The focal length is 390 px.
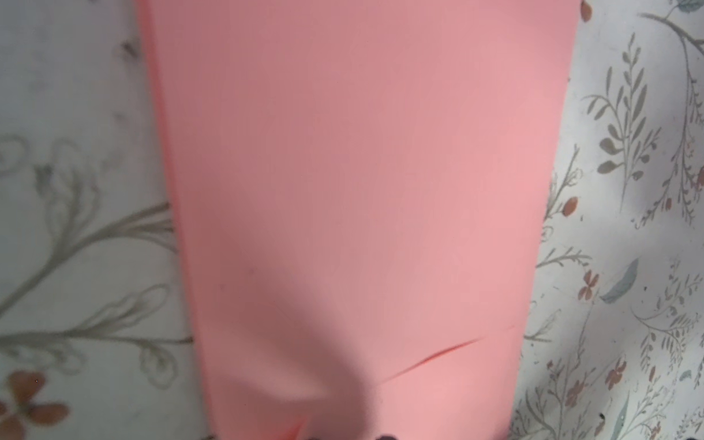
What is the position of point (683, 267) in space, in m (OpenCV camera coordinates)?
(0.168, 0.023, 0.194)

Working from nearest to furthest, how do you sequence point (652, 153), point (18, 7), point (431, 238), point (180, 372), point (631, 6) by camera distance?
point (18, 7), point (180, 372), point (431, 238), point (631, 6), point (652, 153)

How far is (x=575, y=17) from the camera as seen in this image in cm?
10.6

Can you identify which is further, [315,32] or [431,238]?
[431,238]

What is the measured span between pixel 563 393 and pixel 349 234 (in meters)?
0.134

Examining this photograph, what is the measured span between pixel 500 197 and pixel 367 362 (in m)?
0.055

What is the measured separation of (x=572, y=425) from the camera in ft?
0.562

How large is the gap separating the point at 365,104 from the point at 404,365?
0.206 feet

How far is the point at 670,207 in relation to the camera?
168mm

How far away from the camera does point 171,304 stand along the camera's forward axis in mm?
69

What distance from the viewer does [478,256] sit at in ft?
0.349

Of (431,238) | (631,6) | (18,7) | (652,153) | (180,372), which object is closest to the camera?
(18,7)

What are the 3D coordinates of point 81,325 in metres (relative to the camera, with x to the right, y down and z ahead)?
(-0.044, 0.016, 0.062)

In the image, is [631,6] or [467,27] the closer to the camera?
[467,27]

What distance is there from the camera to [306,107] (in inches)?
2.84

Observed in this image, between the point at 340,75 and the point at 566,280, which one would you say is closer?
the point at 340,75

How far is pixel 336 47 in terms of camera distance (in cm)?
7.3

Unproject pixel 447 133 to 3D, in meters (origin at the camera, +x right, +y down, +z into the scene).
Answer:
(0.022, -0.019, 0.091)

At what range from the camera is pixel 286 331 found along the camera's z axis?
8.0 cm

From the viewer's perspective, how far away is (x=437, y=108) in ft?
0.288

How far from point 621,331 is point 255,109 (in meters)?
0.187

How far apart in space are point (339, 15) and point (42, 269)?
0.062m

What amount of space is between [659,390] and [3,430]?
29.4 cm
